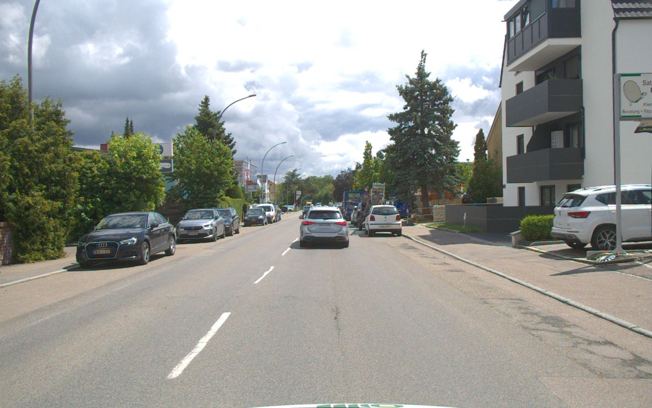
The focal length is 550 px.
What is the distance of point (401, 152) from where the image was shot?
4114 cm

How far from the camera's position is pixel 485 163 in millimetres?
44239

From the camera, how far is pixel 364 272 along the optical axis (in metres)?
12.9

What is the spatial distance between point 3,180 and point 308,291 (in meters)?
10.6

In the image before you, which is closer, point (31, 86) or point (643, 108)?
point (643, 108)

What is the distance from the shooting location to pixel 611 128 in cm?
2158

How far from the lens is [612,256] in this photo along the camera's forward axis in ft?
41.2

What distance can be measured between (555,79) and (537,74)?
2.24 m

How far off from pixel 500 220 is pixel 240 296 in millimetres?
18887

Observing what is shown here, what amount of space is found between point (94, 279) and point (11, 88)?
7.28 meters

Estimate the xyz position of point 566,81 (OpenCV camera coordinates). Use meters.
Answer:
(10.12, -4.90, 23.61)

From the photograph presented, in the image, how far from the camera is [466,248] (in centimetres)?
1871

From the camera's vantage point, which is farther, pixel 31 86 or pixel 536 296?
pixel 31 86

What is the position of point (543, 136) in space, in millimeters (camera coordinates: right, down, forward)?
(10109, -2918, 26185)

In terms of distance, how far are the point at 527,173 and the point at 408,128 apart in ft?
58.6

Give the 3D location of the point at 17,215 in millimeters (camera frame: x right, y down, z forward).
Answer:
(-8908, 394, 15561)

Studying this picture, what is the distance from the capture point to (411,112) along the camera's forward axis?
42.2 m

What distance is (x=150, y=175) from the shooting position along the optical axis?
25120mm

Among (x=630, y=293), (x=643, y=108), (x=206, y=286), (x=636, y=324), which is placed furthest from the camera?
(x=643, y=108)

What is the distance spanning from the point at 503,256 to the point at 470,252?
6.73ft

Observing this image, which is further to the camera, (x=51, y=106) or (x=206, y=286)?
(x=51, y=106)

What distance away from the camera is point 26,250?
15.9m

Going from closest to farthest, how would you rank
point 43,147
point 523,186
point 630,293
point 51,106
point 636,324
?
point 636,324, point 630,293, point 43,147, point 51,106, point 523,186
